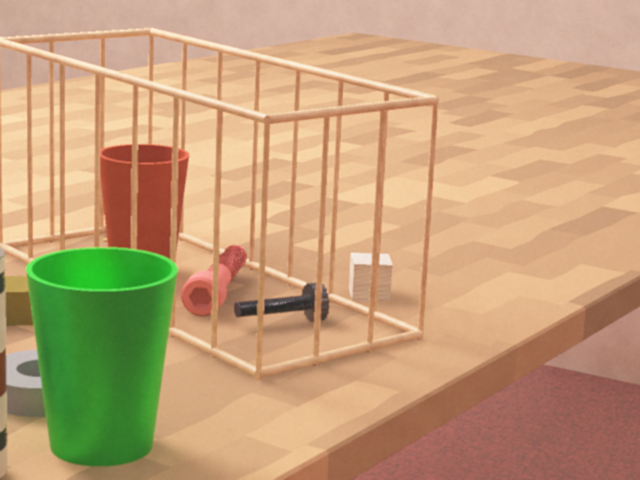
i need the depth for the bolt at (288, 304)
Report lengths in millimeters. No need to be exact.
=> 1106 mm
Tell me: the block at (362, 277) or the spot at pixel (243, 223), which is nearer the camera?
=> The block at (362, 277)
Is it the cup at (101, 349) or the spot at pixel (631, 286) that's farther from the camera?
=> The spot at pixel (631, 286)
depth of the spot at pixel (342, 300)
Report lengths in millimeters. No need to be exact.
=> 1152 mm
